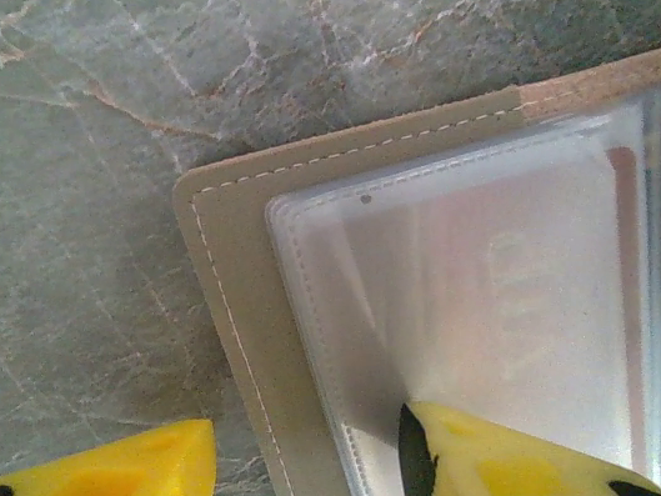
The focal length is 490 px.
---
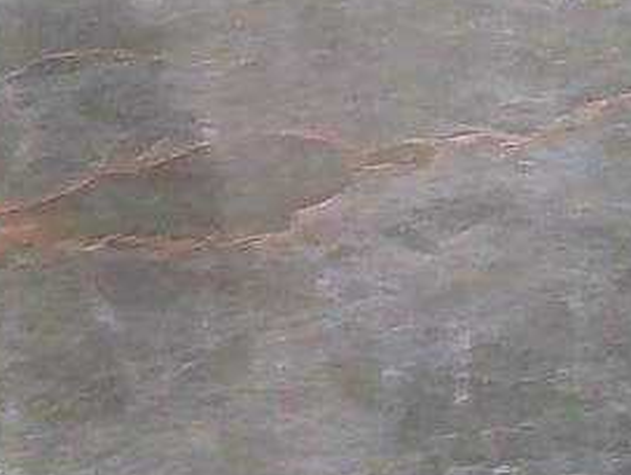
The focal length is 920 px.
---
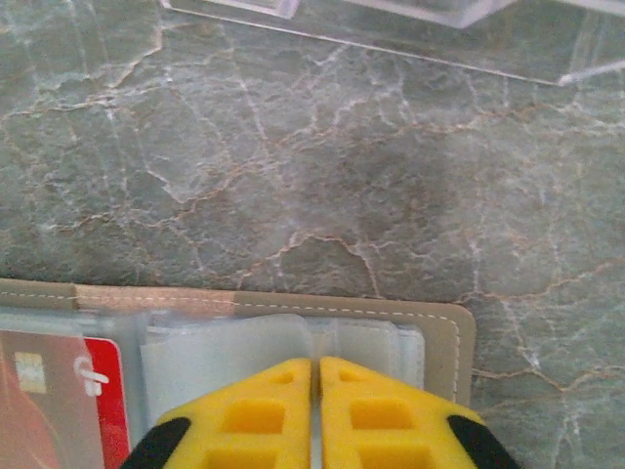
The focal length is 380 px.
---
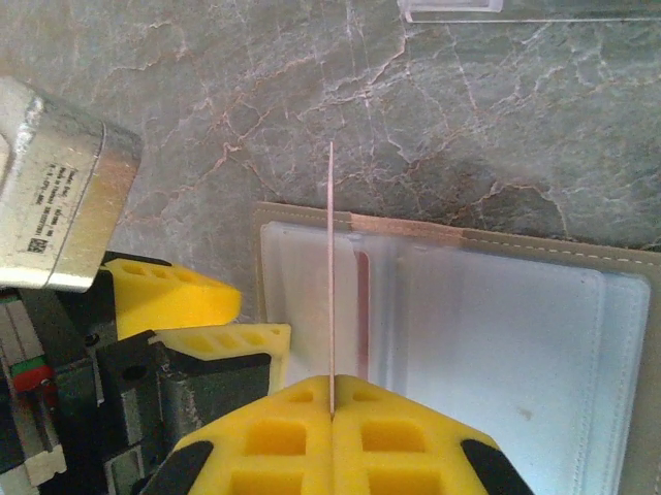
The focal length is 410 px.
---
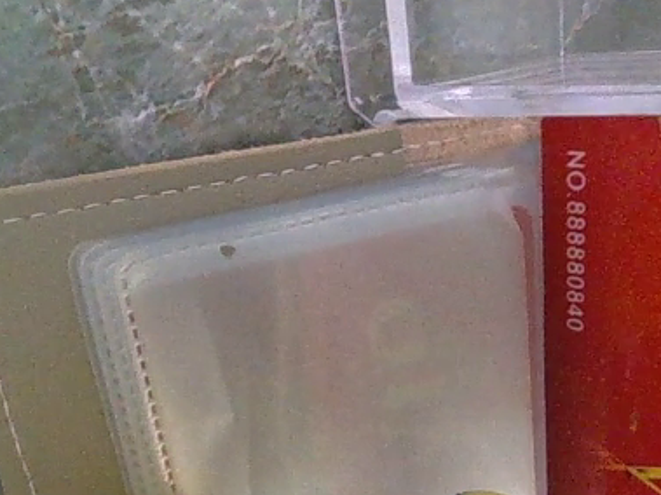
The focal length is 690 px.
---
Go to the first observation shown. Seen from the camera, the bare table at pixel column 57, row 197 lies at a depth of 8.3 cm.
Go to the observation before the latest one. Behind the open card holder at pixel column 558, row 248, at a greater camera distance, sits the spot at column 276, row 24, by 6.0 cm.
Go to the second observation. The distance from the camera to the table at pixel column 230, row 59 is 14.6 cm.
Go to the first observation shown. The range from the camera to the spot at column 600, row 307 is 10.0 cm.
